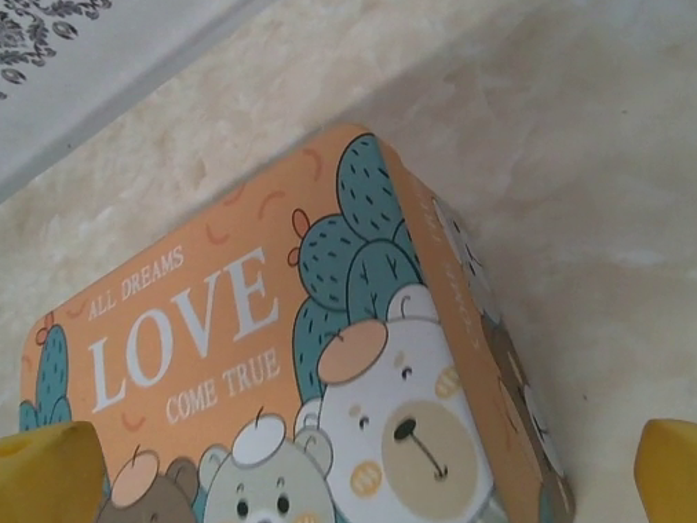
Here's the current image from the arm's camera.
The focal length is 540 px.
Query: Next: depth of the spot at (53, 94) minus depth of the spot at (134, 220). Measure in m.
Result: about 0.072 meters
Query: Next: depth of the spot at (513, 270) minus depth of the spot at (398, 333). Measure in m.
Result: about 0.063 meters
Query: Next: depth of the spot at (189, 445) minus depth of the spot at (364, 335). Measure in m.
Result: about 0.023 meters
Query: How far from the camera would you say the spot at (324, 158) is in m?
Result: about 0.160 meters
Query: Please determine how far apart the spot at (398, 333) and the spot at (513, 270) are. Measure in m.
Result: about 0.080 meters
